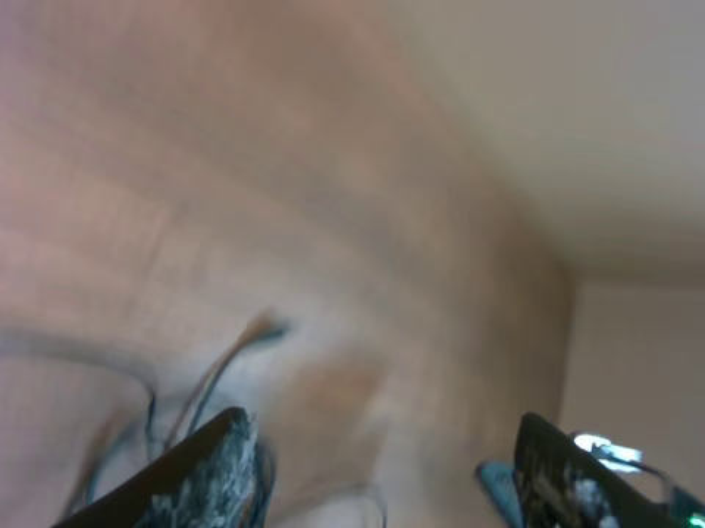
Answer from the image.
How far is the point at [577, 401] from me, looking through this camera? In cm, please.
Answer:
99.6
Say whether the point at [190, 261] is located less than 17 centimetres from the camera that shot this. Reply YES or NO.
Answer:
NO
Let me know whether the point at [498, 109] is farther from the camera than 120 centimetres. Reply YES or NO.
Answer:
NO
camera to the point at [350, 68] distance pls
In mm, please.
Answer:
475
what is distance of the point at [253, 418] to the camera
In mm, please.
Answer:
396
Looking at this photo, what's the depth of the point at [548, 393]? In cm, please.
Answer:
92.4
